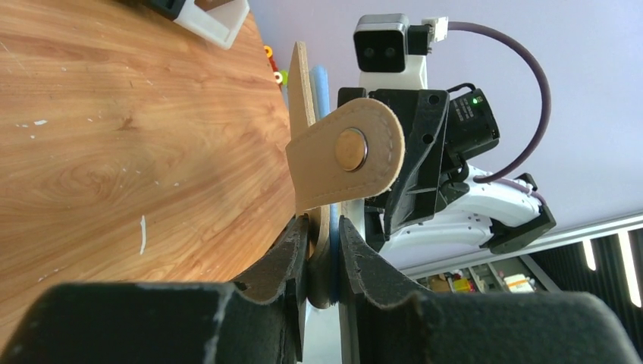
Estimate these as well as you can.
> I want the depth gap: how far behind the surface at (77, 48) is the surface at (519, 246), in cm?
It's 28.1 centimeters farther away.
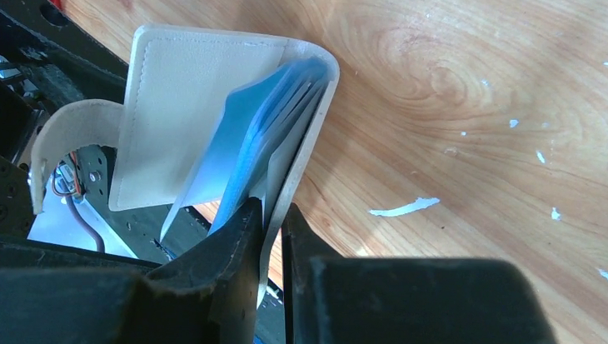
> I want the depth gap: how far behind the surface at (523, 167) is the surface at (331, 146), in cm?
It's 4.3 centimeters farther away.
